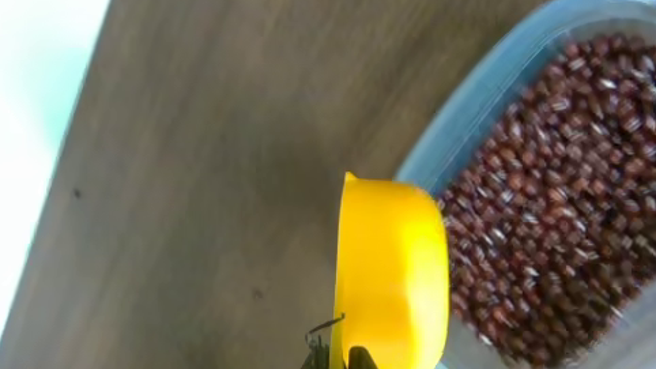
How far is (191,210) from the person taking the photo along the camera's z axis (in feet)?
1.137

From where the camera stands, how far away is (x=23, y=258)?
473 mm

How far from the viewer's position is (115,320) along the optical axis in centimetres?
41.4

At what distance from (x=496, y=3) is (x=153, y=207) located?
0.292m

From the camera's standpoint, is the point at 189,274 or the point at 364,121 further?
the point at 189,274

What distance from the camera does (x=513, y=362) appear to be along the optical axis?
0.623 ft

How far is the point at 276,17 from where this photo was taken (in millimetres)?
287

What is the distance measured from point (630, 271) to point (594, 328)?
0.028 m

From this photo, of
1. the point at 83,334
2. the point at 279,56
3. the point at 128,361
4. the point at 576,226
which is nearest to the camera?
the point at 576,226

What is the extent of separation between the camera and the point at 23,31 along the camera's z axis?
328 mm

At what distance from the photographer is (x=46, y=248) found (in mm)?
453

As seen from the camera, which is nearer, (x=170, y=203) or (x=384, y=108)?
(x=384, y=108)

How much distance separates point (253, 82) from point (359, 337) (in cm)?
23.0

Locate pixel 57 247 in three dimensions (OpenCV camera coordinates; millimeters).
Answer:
(-267, 62, 443)

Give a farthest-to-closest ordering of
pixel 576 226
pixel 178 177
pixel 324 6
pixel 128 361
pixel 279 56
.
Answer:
pixel 128 361, pixel 178 177, pixel 279 56, pixel 324 6, pixel 576 226

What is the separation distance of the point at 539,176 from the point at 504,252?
1.46 inches

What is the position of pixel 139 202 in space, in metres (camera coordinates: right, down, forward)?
(-0.157, 0.015, 0.375)

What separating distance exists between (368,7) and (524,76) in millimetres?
117

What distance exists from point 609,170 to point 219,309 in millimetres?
280

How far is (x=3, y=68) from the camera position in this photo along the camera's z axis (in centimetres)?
33.3

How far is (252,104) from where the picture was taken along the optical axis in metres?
0.305

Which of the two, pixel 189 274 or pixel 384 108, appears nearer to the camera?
pixel 384 108

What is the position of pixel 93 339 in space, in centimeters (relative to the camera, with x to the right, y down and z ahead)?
(-23.1, 15.3, 43.6)
